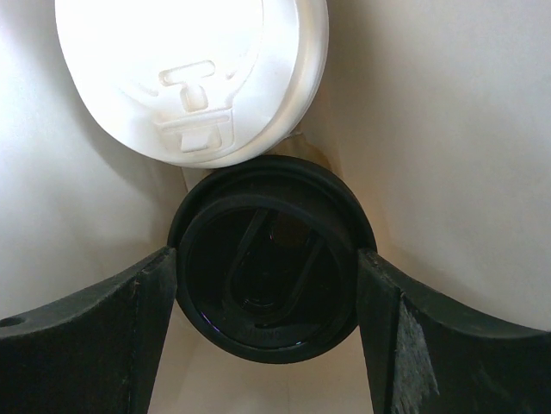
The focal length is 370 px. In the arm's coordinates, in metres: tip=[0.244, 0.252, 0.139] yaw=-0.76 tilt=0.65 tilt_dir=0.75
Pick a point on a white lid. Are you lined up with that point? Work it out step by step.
White lid: pixel (195, 71)
Going straight down, the gripper lands at: (264, 255)
Offset right in the picture ≈ -0.021 m
Offset up in the picture ≈ 0.067 m
Picture right, in the arm's axes = (cos(yaw), sin(yaw)) = (cos(-0.76), sin(-0.76)) = (0.725, -0.689)
Picture up, in the arm's axes = (-sin(yaw), cos(yaw)) = (0.689, 0.725)
Move = offset right × picture right + offset up × picture up = -0.021 × (0.725, -0.689) + 0.067 × (0.689, 0.725) = (0.031, 0.063) m
New position = tip + move = (0.244, 0.252) + (0.031, 0.063) = (0.275, 0.315) m
Distance to move = √(0.031² + 0.063²) = 0.070 m
Lined up (within 0.02 m)? 0.070 ≥ 0.02, so no
